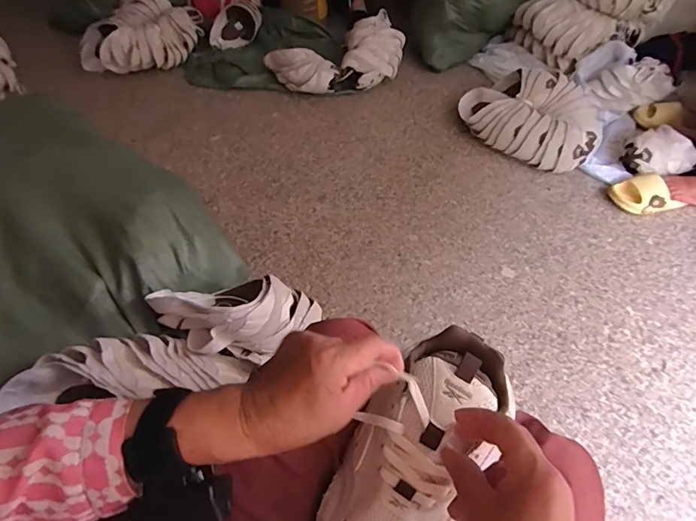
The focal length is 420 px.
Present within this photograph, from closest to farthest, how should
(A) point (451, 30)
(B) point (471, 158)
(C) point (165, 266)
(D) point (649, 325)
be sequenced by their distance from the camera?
(C) point (165, 266), (D) point (649, 325), (B) point (471, 158), (A) point (451, 30)

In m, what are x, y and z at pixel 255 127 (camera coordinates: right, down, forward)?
(-0.295, -0.421, 1.343)

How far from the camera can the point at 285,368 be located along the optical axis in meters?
0.310

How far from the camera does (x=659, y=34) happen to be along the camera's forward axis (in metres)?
1.661

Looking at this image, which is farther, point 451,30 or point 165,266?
point 451,30

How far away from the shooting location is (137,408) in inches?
11.99

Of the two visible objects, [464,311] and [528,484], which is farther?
[464,311]

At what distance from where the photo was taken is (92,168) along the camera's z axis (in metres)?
0.789

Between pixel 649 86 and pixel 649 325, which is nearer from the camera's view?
pixel 649 325

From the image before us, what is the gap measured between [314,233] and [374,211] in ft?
0.603

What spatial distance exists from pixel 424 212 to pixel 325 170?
32.1cm

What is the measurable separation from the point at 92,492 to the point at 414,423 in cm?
23.8

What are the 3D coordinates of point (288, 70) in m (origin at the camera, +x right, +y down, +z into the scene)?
(-0.196, -0.634, 1.407)

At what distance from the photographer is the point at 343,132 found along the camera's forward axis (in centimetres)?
137.5

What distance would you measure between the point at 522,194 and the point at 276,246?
28.19 inches

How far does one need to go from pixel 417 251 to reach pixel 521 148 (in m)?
0.491

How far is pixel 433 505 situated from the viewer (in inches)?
13.40

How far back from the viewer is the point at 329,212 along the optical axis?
1.162 metres

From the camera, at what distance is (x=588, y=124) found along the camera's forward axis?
50.98 inches

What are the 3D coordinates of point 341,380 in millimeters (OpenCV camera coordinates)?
(-4, 84, 296)

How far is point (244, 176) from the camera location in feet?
4.055

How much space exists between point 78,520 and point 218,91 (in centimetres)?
142.2

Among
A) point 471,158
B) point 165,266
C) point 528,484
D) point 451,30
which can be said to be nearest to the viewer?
point 528,484
